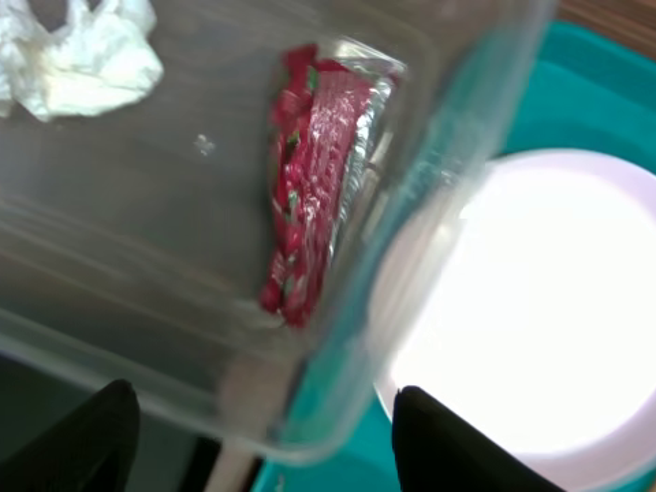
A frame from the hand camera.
Is the gripper's right side, from the camera's view, the side facing the tissue?

no

If the gripper and the tissue were listed in the camera's left-to-right order, would the tissue come last?

no

